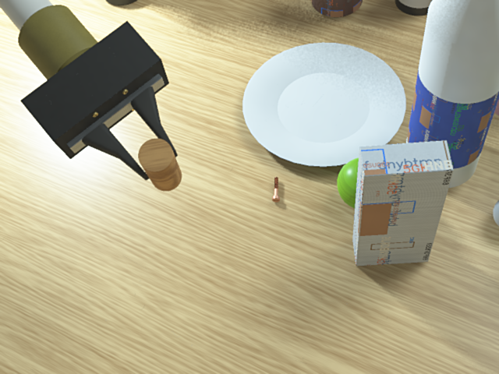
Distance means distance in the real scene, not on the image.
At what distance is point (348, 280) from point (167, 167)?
28.1 cm

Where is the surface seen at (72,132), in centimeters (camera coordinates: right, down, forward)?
(-15.8, -4.9, 60.1)

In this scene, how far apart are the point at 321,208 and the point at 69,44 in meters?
0.355

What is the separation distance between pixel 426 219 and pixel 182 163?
331 millimetres

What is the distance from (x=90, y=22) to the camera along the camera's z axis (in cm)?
103.1

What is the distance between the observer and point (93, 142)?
23.96 inches

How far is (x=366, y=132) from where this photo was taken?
855 mm

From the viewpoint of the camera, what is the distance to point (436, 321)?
2.352 ft

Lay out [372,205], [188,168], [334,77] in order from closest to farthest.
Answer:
[372,205] → [188,168] → [334,77]

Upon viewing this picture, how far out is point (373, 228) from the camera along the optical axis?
0.692 metres

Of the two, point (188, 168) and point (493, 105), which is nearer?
point (493, 105)

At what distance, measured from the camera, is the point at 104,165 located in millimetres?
875

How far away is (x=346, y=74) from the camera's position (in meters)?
0.918

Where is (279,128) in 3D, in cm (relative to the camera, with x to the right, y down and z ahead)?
(3.9, -7.7, 87.4)

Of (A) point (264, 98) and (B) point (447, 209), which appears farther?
(A) point (264, 98)

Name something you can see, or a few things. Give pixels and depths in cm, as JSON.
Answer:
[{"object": "box", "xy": [399, 201], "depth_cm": 65.0}]

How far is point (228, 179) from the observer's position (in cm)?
84.4

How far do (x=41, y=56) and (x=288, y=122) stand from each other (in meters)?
0.360
